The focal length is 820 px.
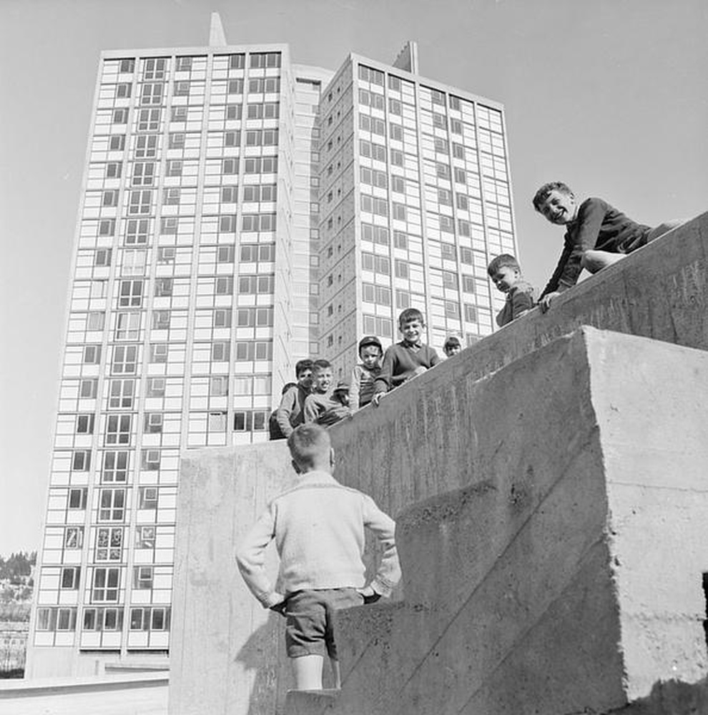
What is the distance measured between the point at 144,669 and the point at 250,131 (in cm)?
4246

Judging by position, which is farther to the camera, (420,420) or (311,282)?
(311,282)

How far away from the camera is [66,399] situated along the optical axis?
60531 mm

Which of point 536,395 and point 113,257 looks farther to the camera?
point 113,257

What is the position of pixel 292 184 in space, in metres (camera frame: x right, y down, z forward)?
(-5.37, -15.24, 72.50)

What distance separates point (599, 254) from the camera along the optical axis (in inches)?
183

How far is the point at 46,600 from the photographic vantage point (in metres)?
56.6

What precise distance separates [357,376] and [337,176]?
63861 millimetres

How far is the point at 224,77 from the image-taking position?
70.6 m

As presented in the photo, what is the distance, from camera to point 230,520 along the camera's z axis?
7.40 m

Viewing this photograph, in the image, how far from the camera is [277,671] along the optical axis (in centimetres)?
688

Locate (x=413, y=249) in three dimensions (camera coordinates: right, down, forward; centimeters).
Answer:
(479, -873, 6694)

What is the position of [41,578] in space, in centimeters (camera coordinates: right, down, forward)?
(-2152, 1526, 5688)

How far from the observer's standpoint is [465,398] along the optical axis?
5.34m

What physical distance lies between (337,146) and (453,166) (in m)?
10.4

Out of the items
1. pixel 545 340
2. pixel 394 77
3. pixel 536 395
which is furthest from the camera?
pixel 394 77

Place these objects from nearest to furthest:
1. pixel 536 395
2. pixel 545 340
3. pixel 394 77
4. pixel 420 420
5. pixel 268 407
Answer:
1. pixel 536 395
2. pixel 545 340
3. pixel 420 420
4. pixel 268 407
5. pixel 394 77

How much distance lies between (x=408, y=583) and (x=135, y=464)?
193ft

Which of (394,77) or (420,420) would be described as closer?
(420,420)

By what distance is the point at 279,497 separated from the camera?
12.7 feet

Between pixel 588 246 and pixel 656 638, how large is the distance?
301 cm

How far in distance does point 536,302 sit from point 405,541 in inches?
108

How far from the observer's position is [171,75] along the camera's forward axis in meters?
70.4
